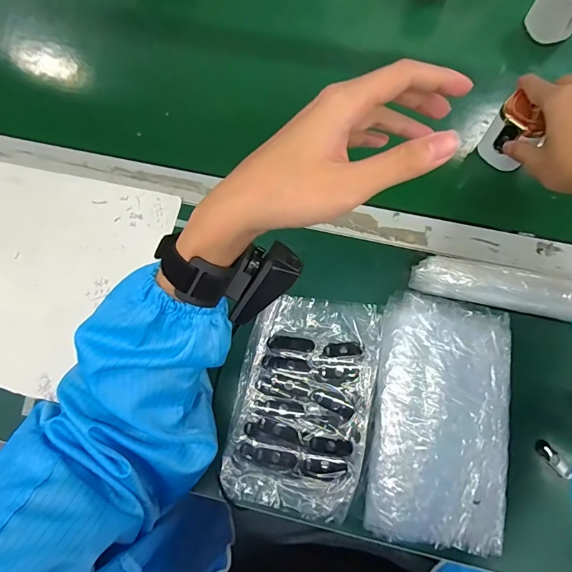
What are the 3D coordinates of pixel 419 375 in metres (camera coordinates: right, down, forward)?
(0.129, 0.087, 0.386)

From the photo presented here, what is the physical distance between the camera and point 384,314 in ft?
1.350

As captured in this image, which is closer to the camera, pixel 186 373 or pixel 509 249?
pixel 186 373

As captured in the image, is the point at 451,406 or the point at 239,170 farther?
the point at 451,406

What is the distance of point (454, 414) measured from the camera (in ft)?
1.243

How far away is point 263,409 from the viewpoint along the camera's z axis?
405 millimetres

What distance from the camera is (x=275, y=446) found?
0.393 m

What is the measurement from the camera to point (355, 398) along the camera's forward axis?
0.393 metres

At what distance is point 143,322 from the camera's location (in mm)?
272

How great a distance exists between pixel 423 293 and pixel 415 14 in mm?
449

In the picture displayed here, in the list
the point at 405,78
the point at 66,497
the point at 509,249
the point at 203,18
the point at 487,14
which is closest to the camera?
the point at 405,78

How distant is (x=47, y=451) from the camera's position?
29.6cm

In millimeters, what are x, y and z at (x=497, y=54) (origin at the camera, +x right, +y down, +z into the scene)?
(301, -331, 573)

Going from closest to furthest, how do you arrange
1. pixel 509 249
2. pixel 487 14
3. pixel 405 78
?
pixel 405 78, pixel 509 249, pixel 487 14

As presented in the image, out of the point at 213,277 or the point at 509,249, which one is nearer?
the point at 213,277

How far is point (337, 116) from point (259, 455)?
0.313m

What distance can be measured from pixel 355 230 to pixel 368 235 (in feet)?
0.052

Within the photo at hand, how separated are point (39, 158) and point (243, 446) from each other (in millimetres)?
425

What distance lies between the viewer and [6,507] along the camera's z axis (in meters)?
0.253

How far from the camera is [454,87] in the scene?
0.250 m

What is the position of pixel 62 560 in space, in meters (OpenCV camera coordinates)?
(-0.134, 0.164, 0.240)

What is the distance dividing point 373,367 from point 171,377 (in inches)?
7.77

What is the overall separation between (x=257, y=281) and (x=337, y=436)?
0.193 metres
